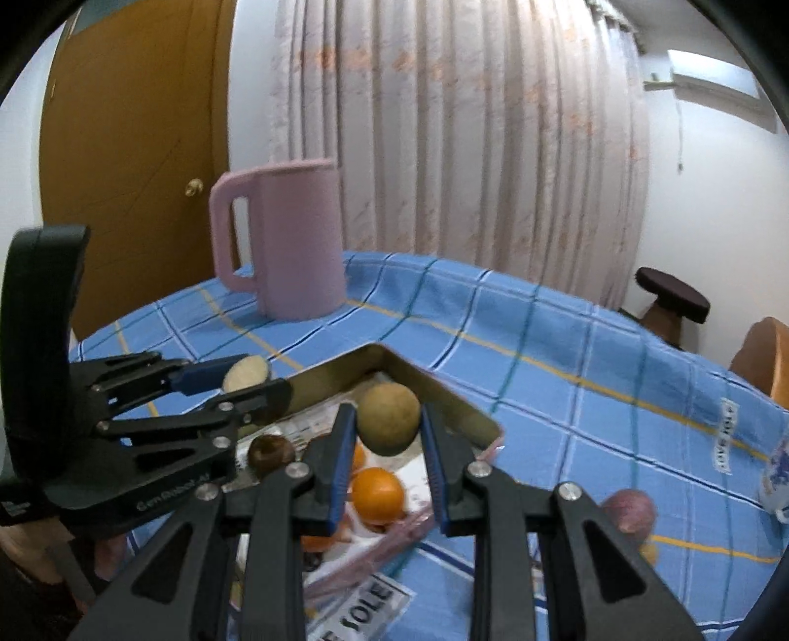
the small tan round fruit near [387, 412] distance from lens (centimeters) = 10.8
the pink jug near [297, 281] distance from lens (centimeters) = 38.3
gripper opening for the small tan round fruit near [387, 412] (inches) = 0.9
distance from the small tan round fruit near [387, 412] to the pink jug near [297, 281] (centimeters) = 31.5
